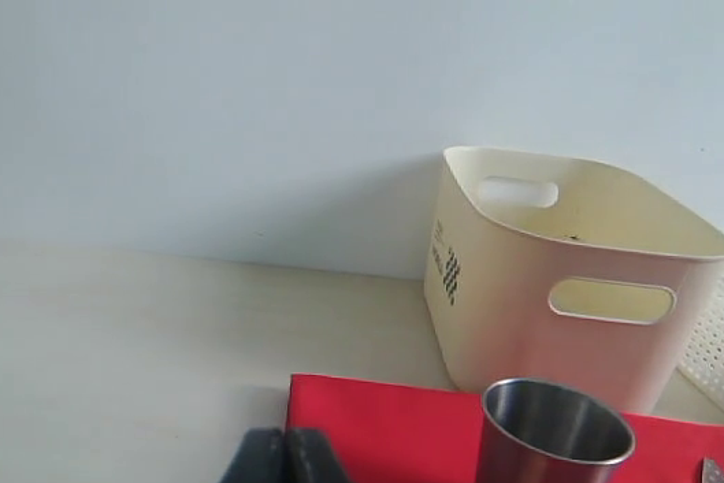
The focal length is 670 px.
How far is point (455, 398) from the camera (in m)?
0.492
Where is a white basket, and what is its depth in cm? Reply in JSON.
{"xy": [571, 274], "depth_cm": 44.0}
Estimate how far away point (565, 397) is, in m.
0.381
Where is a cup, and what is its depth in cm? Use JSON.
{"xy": [526, 471], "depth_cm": 33.5}
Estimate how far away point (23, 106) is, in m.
0.644
